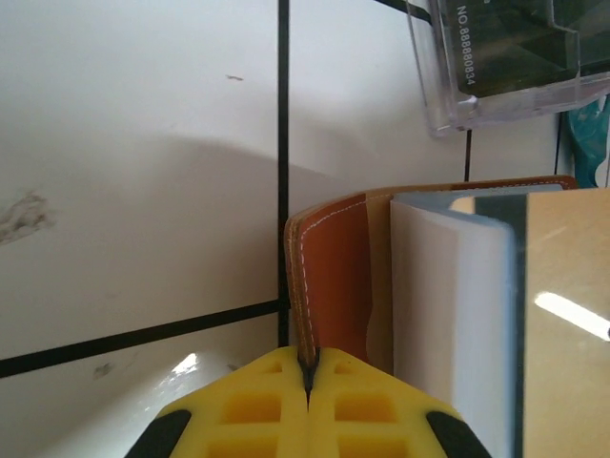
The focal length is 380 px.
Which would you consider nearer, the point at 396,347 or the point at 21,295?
the point at 21,295

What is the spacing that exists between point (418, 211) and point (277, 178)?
1.71 inches

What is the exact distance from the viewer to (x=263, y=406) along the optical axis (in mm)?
71

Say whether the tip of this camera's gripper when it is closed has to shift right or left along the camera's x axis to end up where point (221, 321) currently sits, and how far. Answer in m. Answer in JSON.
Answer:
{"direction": "left", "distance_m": 0.024}

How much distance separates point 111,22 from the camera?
0.081 m

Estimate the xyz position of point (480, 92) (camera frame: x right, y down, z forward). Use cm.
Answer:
(6.8, -5.3, 14.4)

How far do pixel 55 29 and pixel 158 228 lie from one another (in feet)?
0.150

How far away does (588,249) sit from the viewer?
9.3cm

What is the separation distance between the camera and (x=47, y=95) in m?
0.076

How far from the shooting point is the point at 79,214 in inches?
3.22

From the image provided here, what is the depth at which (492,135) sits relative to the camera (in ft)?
0.590

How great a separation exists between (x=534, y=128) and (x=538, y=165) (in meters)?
0.022

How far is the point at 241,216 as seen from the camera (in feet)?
0.345

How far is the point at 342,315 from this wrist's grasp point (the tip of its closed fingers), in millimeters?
32

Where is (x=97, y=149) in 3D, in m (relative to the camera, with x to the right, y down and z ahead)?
(-0.045, -0.018, 0.082)

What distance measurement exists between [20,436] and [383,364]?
4.11 inches

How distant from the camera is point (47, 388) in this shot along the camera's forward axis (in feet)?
0.268

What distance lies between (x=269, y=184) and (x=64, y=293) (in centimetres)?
5.7

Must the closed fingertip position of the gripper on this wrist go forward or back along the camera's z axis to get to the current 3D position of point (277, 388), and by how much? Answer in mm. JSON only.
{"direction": "back", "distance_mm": 22}

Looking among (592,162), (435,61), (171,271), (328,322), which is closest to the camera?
(171,271)

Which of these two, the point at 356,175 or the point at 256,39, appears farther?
the point at 356,175

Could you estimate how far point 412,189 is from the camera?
0.145 metres

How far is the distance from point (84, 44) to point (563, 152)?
0.851 ft

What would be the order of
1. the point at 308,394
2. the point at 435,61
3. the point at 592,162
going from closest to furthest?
the point at 308,394 → the point at 435,61 → the point at 592,162

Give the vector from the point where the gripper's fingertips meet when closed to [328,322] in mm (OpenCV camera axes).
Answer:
(6, -5, 25)

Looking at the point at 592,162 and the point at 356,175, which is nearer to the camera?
the point at 356,175

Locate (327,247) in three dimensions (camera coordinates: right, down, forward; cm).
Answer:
(0.8, 0.5, 11.8)
